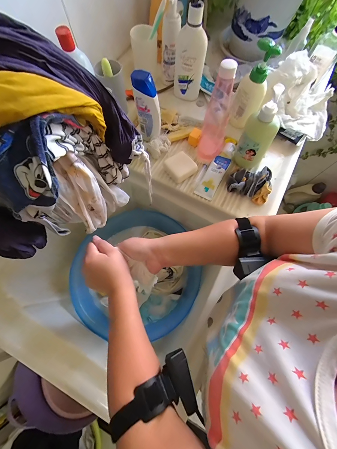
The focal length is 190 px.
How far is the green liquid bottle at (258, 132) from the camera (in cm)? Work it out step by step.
Opposite edges: (283, 84), (241, 168)
Actual size ≈ 20.5 cm
Size in the image = √((283 - 241)² + (168 - 84)²) = 94 px
Distance = focal length × actual size / size in the image = 190 × 20.5 / 94 = 41.4 cm
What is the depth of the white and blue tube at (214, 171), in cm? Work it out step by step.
Opposite edges: (230, 142), (201, 197)
Actual size ≈ 15.8 cm
Size in the image = √((230 - 201)² + (197 - 142)²) = 62 px
Distance = focal length × actual size / size in the image = 190 × 15.8 / 62 = 48.4 cm
